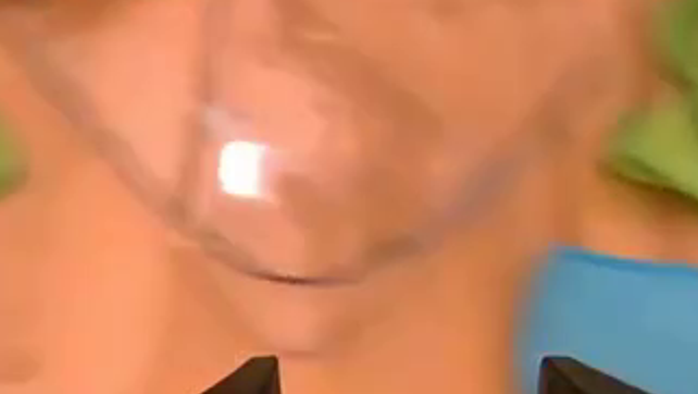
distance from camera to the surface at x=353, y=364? ~30.5 cm.
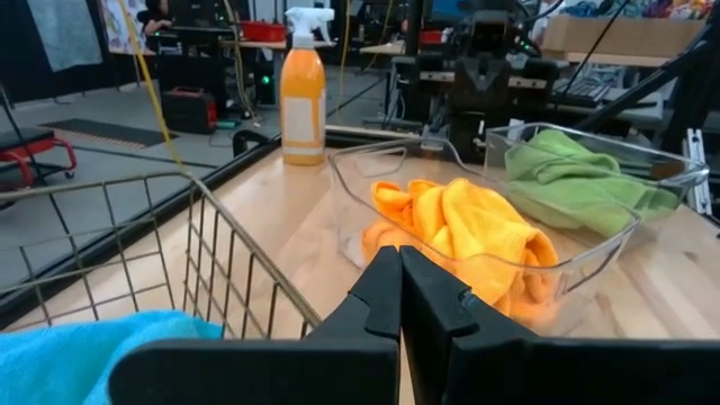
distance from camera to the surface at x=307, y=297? ~34.2 cm.
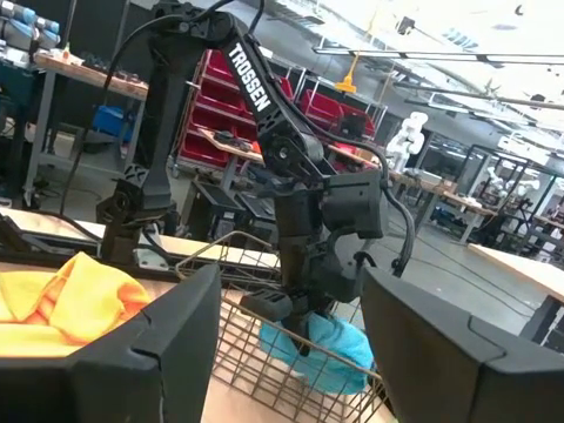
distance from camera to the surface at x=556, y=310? ~184.0 cm.
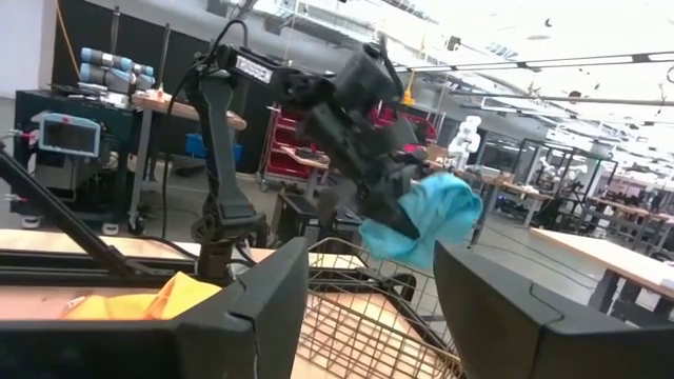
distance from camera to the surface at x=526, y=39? ~428.0 cm.
